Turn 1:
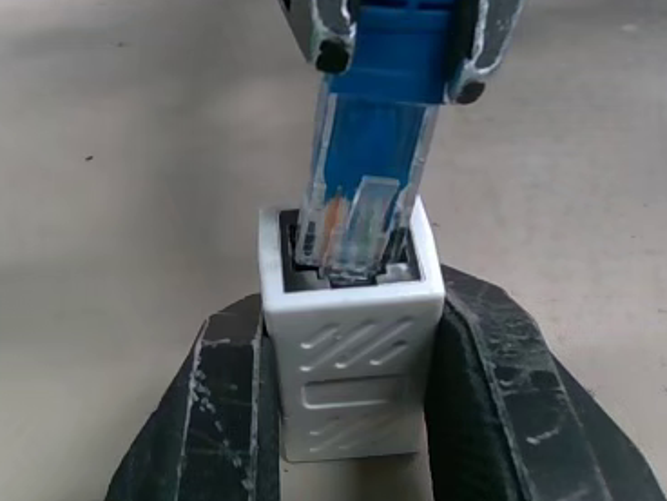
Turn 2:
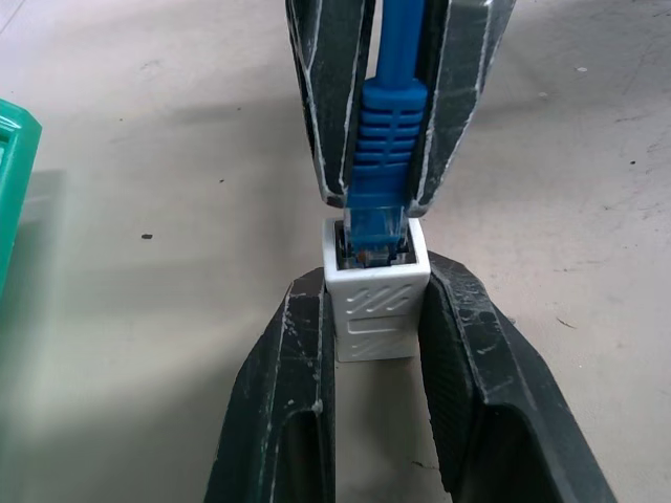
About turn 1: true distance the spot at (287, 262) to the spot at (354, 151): 2 centimetres
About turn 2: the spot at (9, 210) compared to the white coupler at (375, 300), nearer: The white coupler at (375, 300)
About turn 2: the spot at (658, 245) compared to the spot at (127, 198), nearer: The spot at (658, 245)
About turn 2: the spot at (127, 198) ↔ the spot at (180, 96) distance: 6 centimetres
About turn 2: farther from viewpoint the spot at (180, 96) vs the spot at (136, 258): The spot at (180, 96)
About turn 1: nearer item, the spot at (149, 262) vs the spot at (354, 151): The spot at (354, 151)
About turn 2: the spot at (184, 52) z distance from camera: 20 centimetres
